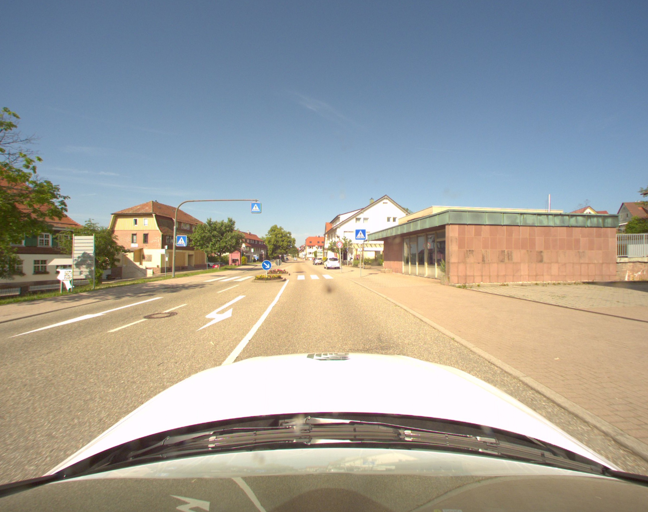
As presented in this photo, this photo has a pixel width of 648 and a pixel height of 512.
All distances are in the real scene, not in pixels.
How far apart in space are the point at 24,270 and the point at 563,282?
5394 centimetres

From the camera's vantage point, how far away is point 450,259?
39.3ft

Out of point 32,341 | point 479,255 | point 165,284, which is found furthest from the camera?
point 165,284

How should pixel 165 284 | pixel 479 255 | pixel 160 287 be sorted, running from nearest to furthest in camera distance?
pixel 479 255
pixel 160 287
pixel 165 284

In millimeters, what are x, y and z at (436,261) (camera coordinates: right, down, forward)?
(6652, 312, 15262)

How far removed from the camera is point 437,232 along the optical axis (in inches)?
592

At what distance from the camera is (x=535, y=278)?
40.8ft

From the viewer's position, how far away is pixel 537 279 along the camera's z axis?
12456mm

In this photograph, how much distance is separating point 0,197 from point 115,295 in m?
4.86

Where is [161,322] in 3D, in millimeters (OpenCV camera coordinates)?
(-3889, 1564, 6163)

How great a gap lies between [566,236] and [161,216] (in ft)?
182

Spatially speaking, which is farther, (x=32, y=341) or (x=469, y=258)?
(x=469, y=258)

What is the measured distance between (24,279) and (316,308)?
1806 inches

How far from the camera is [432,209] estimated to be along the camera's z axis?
31.9m

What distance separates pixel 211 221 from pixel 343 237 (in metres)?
24.5

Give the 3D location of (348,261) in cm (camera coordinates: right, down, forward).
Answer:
(447, 91, 4738)

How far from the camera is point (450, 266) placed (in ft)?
39.3

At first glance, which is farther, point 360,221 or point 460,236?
point 360,221

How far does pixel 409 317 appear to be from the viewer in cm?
625

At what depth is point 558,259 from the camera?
12.6 meters

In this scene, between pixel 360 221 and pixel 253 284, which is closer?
pixel 253 284

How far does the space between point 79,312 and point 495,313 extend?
1174 cm

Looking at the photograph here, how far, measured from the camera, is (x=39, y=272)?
34222mm
